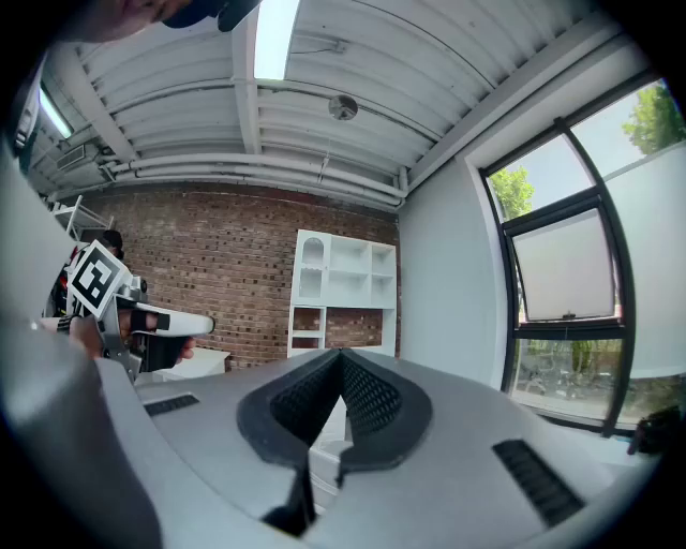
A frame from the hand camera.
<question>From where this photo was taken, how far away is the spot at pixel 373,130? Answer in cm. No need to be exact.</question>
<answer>130 cm from the camera.</answer>
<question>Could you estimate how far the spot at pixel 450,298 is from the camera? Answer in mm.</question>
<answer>1285 mm.</answer>
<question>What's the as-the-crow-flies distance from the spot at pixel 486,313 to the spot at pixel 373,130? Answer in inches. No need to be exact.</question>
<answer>Roughly 75 in.</answer>
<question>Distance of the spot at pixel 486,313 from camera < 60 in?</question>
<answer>Yes</answer>
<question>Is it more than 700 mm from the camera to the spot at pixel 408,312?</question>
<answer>Yes</answer>
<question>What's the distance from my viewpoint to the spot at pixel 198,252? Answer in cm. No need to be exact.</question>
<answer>The depth is 132 cm.</answer>
